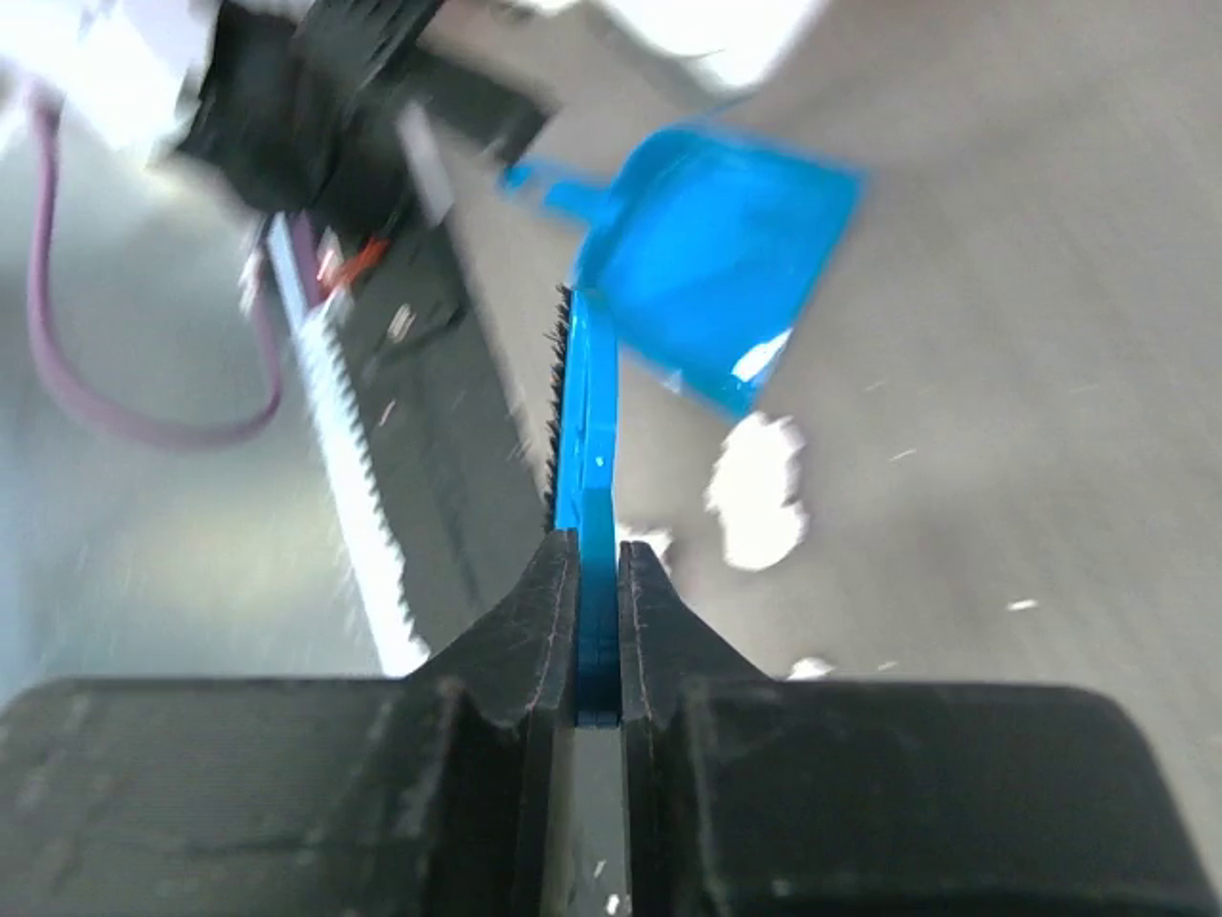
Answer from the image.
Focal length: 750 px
how far is the glossy blue plastic dustpan from the camera along each axis (x right, y up, z backward)? give three numbers in centimetres. Answer: [5.2, 11.4, -38.2]
If the camera's axes are x right, y up, z backward, what are the coordinates of the dustpan handle relative to the camera, in centimetres? Answer: [-2.9, 14.7, -41.4]
